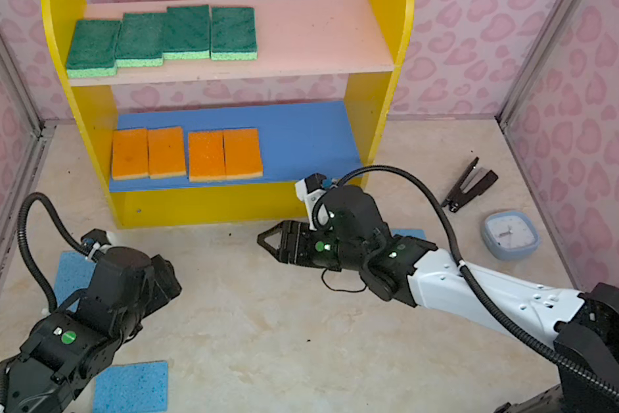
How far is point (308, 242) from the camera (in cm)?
74.9
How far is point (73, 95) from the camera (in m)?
0.74
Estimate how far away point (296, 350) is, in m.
0.87
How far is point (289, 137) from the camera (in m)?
0.99
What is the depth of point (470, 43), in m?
1.10
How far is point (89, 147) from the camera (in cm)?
83.8
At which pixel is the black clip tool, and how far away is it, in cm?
(458, 196), 105.0 cm
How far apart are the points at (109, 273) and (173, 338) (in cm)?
36.2
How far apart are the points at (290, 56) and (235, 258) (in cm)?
43.5
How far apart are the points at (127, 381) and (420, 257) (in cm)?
52.8
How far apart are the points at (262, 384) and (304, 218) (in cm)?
30.3
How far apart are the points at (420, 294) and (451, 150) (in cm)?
66.9
